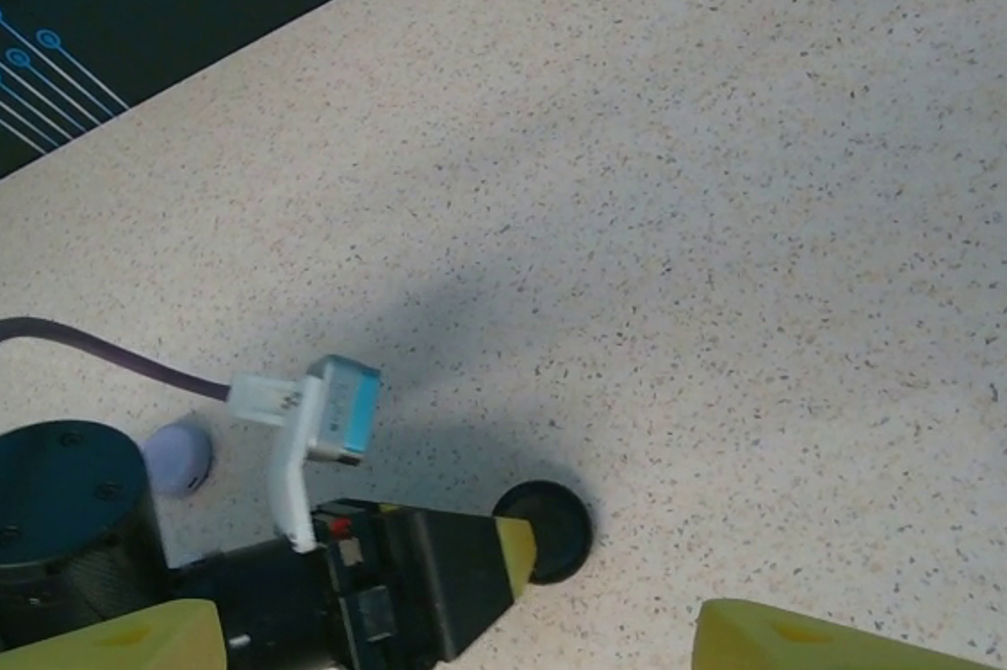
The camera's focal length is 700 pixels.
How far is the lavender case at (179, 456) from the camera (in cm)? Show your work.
True span ≈ 4.8 cm
Opposite edges: (171, 424), (190, 495)
Span in pixels = √((190 − 171)² + (495 − 424)²) = 73 px
Depth = focal length × true span / span in pixels = 700 × 4.8 / 73 = 46.0 cm
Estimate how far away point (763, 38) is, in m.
0.395
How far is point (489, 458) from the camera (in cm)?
37.6
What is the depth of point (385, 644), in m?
0.260
